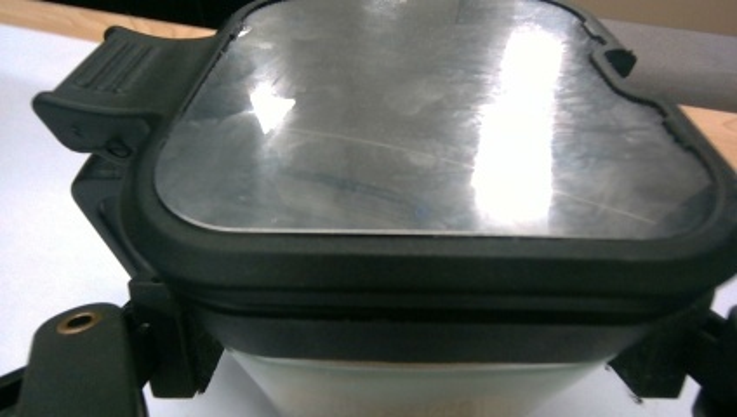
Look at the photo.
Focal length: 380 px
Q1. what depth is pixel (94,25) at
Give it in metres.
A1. 0.328 m

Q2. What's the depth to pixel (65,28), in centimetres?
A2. 31.6 cm

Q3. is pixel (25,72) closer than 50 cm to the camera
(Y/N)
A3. Y

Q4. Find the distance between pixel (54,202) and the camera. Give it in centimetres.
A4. 17.4 cm

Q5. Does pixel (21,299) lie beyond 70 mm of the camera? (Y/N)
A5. Y

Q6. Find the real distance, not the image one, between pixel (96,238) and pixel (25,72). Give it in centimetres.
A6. 18.3 cm

